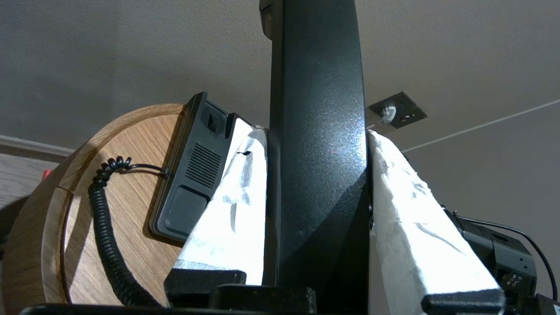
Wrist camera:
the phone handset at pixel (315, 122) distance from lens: 4.2 in
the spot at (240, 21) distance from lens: 17.9 in
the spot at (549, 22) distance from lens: 20.2 in
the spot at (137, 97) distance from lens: 23.9 in
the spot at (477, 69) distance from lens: 24.7 in
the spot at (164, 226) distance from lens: 15.0 in
